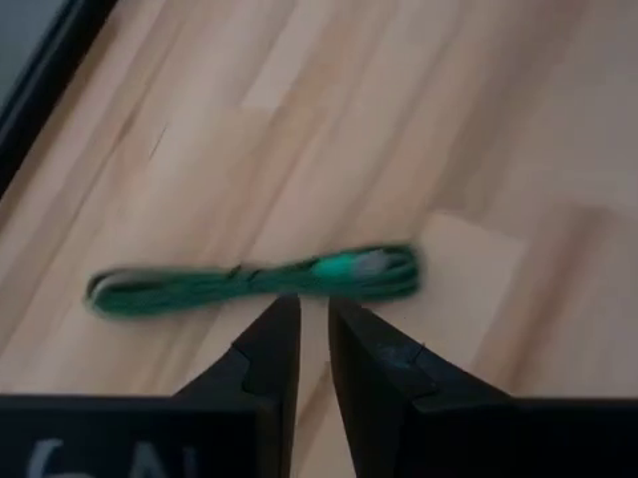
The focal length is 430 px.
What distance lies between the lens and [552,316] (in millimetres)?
177

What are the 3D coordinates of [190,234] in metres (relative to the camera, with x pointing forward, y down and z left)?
(0.220, -0.002, 0.067)

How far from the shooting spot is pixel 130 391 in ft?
0.67

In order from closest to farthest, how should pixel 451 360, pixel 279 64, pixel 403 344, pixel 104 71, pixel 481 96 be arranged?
1. pixel 403 344
2. pixel 451 360
3. pixel 481 96
4. pixel 279 64
5. pixel 104 71

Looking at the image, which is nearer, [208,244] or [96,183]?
[208,244]

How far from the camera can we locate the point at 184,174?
0.23 metres

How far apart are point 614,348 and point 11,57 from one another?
0.38 meters

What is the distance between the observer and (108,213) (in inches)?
9.24

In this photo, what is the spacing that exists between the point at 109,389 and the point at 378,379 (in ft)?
0.61

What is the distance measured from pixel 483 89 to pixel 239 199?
0.13 m

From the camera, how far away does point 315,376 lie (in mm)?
189

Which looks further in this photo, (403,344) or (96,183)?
(96,183)

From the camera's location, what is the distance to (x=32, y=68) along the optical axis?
26.8cm

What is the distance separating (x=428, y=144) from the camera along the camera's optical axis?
0.680 ft

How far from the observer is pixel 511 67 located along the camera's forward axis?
0.21 m

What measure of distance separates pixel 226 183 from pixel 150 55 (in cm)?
10.9

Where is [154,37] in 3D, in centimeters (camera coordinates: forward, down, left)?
(26.4, -12.8, 10.4)

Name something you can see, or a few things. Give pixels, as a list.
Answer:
- green cable [257, 276]
